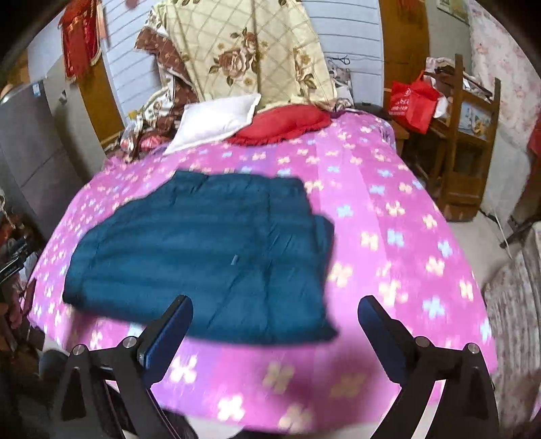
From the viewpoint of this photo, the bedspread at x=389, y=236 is 35.0 cm away.
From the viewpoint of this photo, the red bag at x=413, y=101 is 69.8 cm away.
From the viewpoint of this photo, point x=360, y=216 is 39.4 cm away.
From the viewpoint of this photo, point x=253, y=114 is 83.7 cm away.
